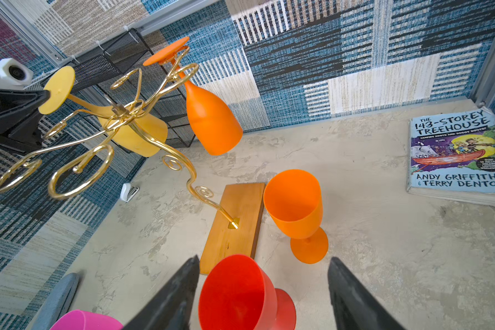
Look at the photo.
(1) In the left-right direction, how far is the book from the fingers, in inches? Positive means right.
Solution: 13.8
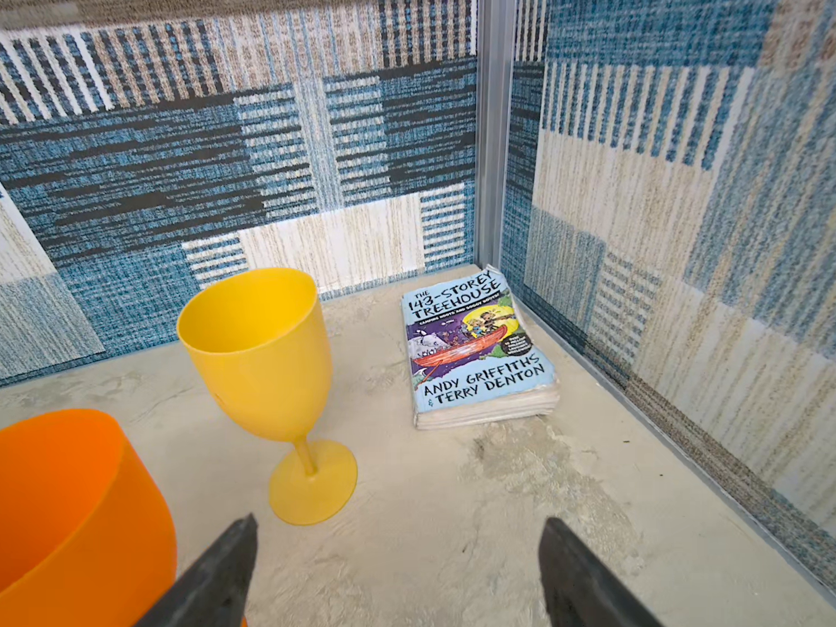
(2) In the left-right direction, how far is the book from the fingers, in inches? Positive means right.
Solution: 3.1
